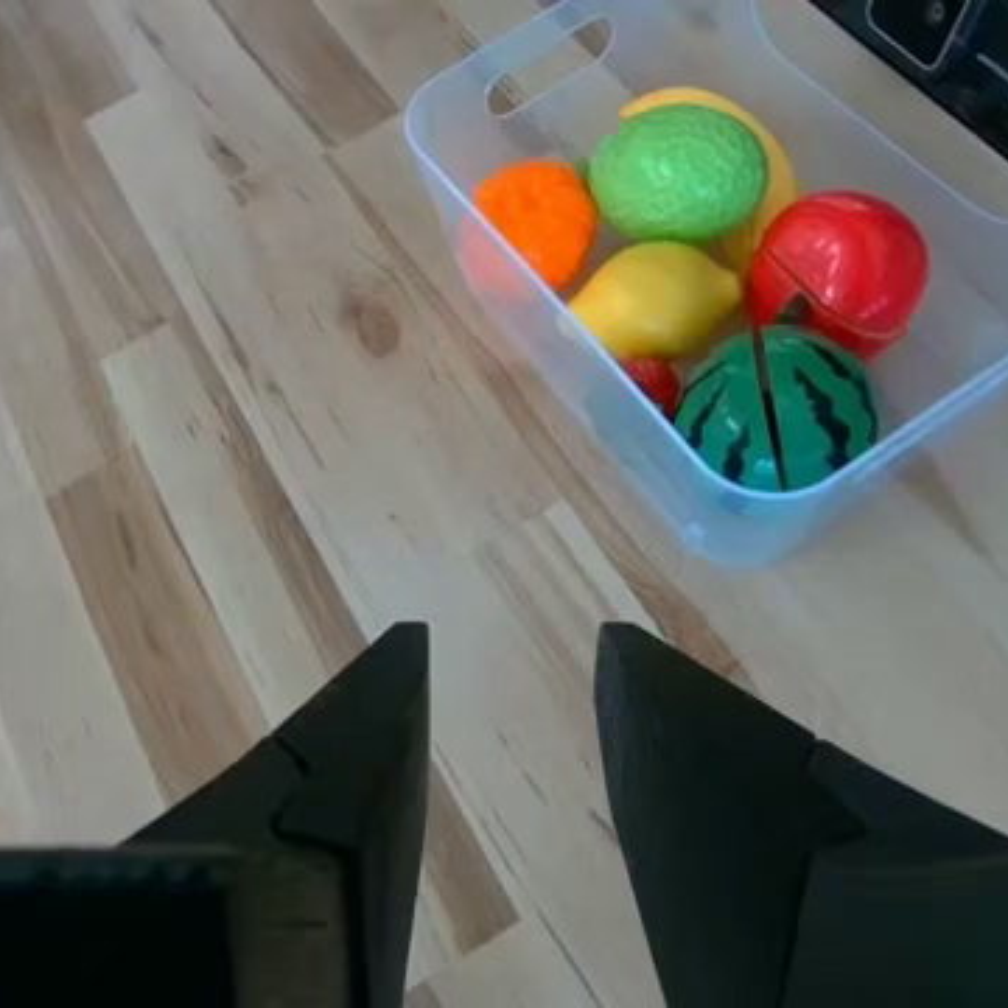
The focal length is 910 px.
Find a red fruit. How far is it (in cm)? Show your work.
Position in the image: (841, 253)
Edges: (762, 243), (922, 293)
Size in pixels = sqrt((922 - 762)^2 + (293 - 243)^2) = 168 px
Actual size: about 5.4 cm
Depth = focal length * actual size / size in pixels = 910 * 5.4 / 168 = 29.2 cm
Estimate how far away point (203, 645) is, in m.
0.329
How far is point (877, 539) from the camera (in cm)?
30.8
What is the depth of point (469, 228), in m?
0.325
